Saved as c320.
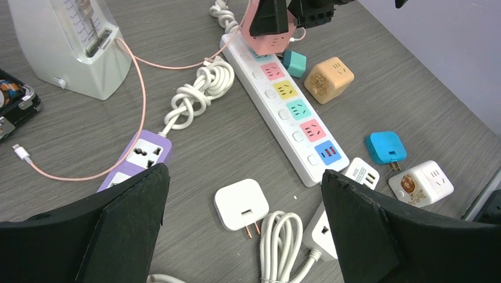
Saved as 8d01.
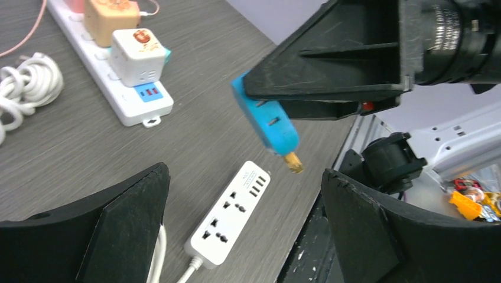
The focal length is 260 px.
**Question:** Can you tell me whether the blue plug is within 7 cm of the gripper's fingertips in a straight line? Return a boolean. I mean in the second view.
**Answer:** true

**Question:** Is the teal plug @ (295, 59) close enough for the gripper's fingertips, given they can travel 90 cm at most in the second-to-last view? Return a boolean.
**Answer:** true

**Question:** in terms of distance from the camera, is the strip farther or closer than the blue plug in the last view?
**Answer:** farther

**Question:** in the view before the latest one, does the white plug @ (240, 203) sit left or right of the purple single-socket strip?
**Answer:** right

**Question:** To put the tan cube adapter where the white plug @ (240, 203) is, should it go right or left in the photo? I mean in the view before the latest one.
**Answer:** left

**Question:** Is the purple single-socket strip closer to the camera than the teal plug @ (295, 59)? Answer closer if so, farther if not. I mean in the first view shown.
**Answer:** closer

